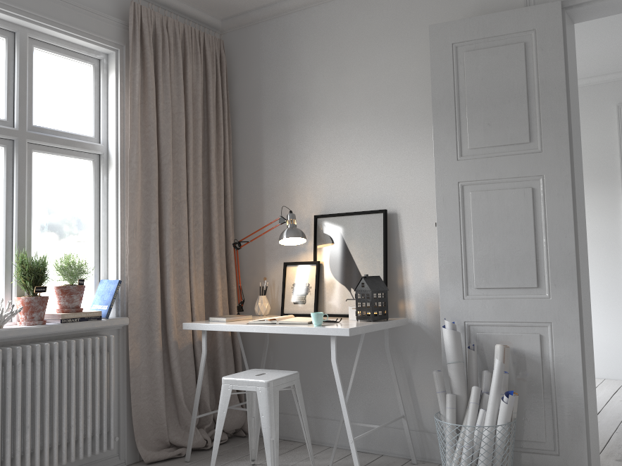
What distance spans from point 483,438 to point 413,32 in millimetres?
2213

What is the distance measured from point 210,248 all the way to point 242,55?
4.43 feet

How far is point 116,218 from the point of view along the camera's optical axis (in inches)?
140

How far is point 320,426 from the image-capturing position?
12.5 ft

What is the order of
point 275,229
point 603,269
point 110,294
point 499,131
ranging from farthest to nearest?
point 603,269 → point 275,229 → point 110,294 → point 499,131

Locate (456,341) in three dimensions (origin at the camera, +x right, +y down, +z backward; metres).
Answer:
(0.71, 0.54, -3.08)

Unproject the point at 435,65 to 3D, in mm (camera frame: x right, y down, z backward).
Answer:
(664, -894, -3303)

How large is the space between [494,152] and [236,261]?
1.74 metres

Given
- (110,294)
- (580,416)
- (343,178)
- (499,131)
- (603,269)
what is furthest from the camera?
(603,269)

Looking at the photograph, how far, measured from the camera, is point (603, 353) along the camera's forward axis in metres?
5.71

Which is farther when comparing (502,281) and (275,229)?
(275,229)

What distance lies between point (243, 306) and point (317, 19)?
192 cm

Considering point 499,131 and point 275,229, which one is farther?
point 275,229

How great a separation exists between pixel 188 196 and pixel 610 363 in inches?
164

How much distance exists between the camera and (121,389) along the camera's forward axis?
3502 millimetres

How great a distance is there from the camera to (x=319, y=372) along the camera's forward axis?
3.83 m

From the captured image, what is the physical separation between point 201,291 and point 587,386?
2224mm

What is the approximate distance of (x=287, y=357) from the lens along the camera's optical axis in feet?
13.0

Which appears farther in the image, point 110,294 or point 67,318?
point 110,294

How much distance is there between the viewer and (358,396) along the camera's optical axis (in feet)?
12.0

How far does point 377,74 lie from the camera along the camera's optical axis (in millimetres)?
3672

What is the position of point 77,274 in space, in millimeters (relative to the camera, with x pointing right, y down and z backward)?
(-1213, 214, -3268)

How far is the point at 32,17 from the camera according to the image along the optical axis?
10.4 ft
